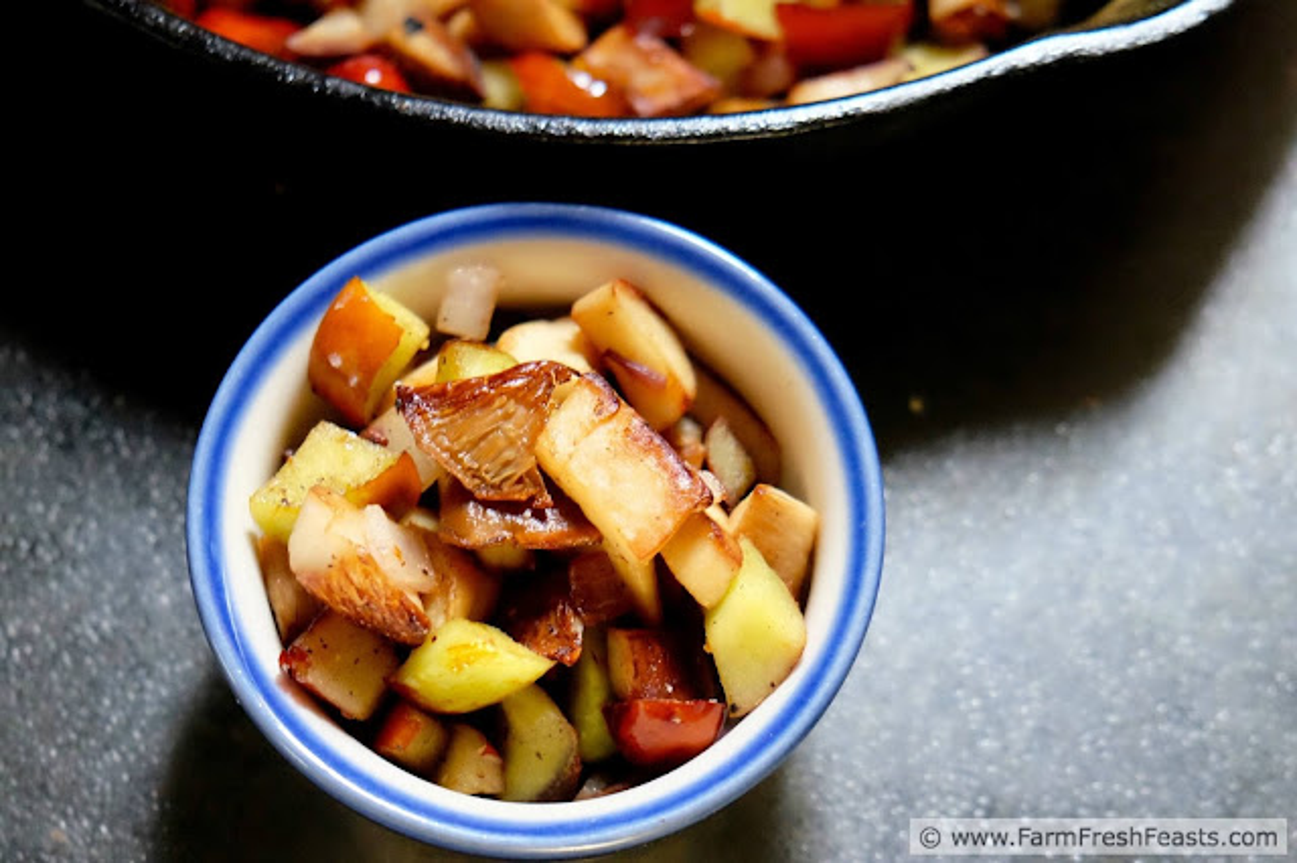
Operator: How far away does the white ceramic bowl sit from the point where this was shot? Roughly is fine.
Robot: 29 centimeters.
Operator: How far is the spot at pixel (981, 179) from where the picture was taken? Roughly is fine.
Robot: 36 centimeters.
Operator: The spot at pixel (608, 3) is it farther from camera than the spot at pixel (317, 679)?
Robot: Yes.
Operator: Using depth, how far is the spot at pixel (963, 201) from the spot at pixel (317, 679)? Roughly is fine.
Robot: 15 centimeters.
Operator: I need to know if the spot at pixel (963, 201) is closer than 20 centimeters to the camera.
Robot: No.
